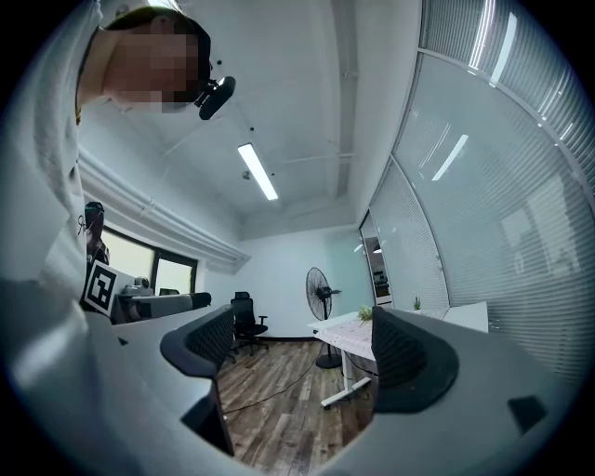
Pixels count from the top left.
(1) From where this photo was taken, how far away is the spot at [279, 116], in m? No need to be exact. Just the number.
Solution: 1.75
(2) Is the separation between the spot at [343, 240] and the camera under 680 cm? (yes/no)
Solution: Yes.
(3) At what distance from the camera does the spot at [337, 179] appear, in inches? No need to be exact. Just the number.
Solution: 121
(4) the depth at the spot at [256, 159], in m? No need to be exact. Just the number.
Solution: 1.78
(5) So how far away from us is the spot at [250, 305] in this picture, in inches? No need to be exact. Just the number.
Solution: 109
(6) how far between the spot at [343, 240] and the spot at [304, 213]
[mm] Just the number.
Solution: 1232
